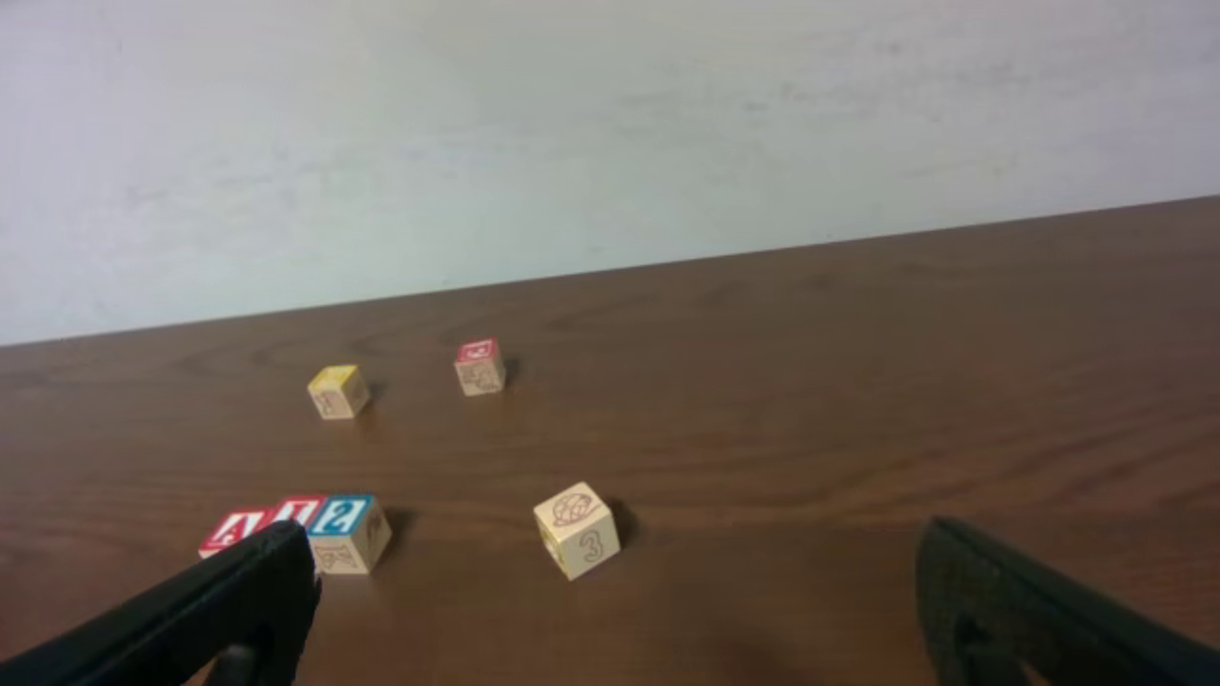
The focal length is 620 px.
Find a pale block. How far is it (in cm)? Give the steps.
Pixel: (574, 515)
Opposite edges: (558, 495), (599, 562)
Span in the image = sqrt((599 - 558)^2 + (562 - 495)^2) = 79 px
Actual span: about 3.9 cm
Depth = focal length * actual span / span in the image = 620 * 3.9 / 79 = 30.6 cm
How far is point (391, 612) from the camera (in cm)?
30.9
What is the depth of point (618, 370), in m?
0.467
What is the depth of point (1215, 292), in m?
0.418
